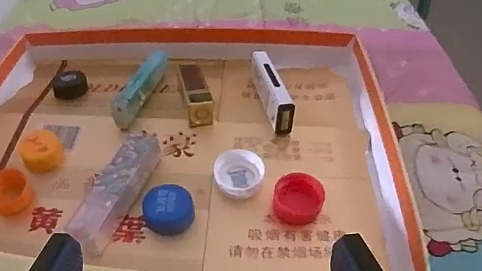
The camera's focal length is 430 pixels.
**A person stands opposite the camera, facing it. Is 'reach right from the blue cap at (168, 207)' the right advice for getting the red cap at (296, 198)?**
no

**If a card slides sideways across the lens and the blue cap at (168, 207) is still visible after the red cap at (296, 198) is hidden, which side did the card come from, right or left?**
right

